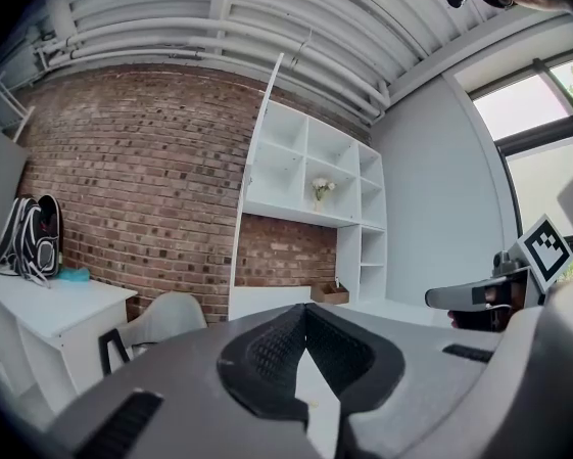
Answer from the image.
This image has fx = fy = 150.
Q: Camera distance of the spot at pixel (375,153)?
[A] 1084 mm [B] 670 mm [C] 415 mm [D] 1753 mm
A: [A]
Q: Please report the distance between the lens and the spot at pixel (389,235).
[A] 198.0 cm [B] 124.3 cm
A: [B]
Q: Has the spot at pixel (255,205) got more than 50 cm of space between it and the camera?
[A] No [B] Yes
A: [B]
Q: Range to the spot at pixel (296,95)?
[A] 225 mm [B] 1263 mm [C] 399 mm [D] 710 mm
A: [B]
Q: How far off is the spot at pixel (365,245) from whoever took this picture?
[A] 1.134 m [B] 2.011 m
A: [A]
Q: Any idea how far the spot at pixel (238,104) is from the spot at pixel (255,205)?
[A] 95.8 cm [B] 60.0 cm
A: [A]
